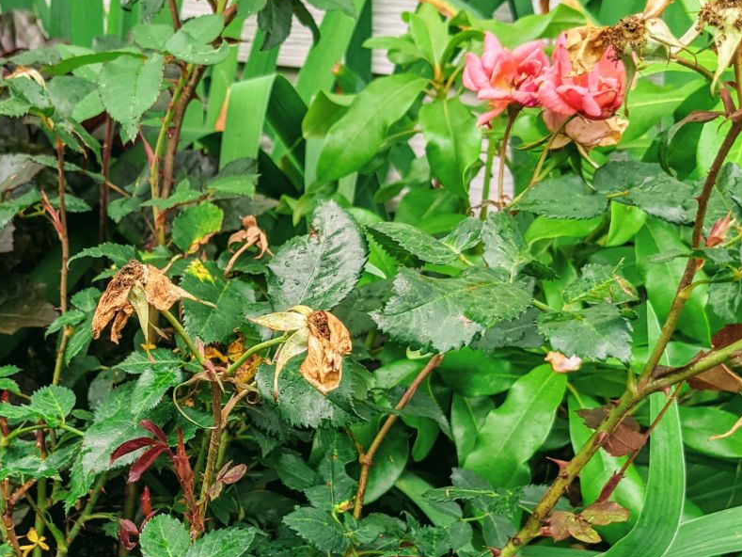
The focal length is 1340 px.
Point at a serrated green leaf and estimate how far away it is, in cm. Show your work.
Location: (450, 307)
Endpoints: (375, 317), (531, 294)
Apparent size = √((531 − 375)² + (317 − 294)²) = 158 px
Real size ≈ 6.1 cm
Distance = focal length × real size / apparent size = 1340 × 6.1 / 158 = 51.7 cm
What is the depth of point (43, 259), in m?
0.871
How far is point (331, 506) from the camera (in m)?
0.613
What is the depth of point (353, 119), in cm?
80.7
